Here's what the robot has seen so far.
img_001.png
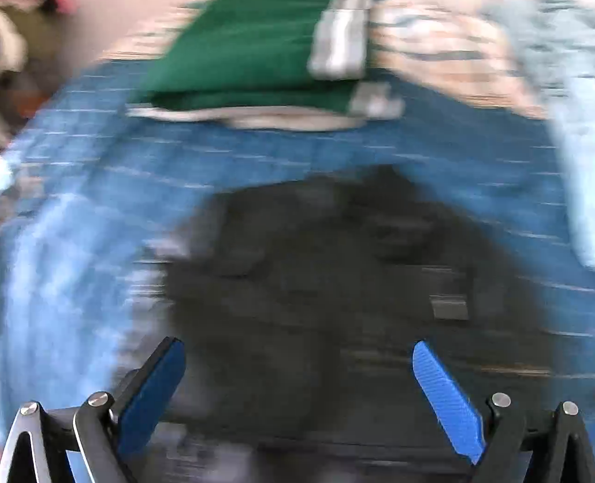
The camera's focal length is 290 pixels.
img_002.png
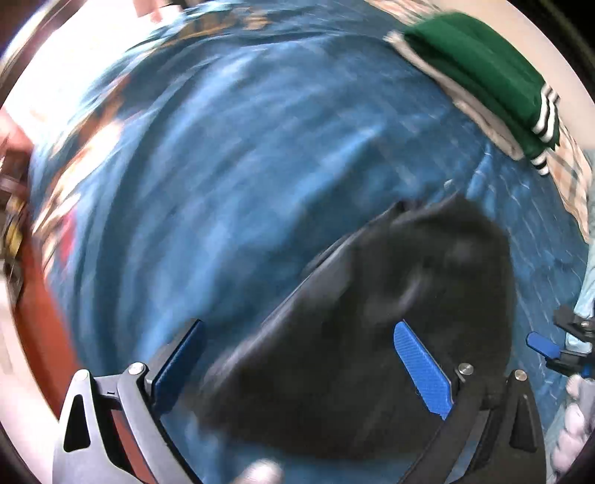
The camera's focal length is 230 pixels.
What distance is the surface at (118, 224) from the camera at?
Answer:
17.6 centimeters.
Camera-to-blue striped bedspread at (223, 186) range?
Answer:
20.3 centimeters.
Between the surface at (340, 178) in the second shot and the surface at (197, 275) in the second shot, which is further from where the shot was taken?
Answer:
The surface at (340, 178) in the second shot.
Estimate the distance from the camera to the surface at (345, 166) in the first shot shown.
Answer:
37.7 centimeters.
